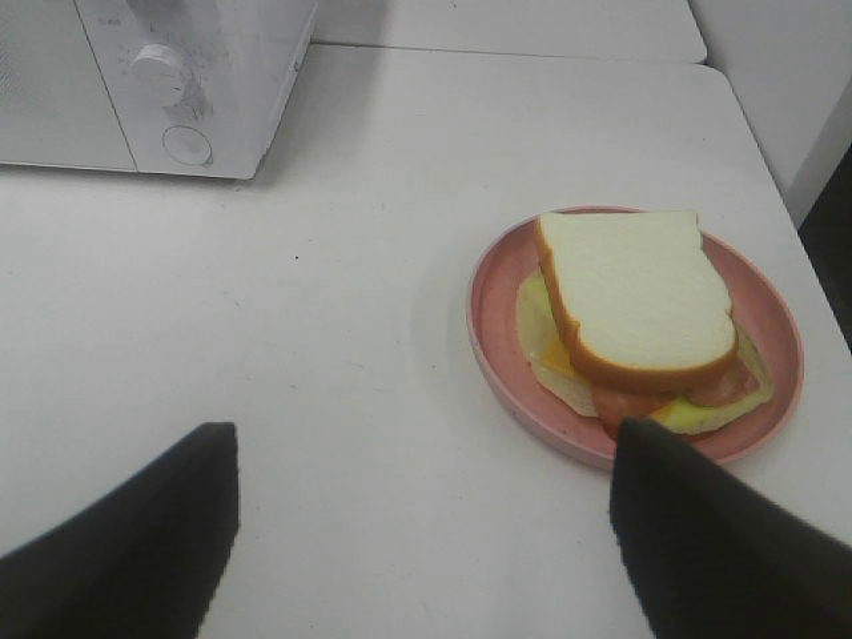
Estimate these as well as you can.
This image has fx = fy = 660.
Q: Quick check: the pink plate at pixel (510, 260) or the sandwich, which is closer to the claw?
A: the sandwich
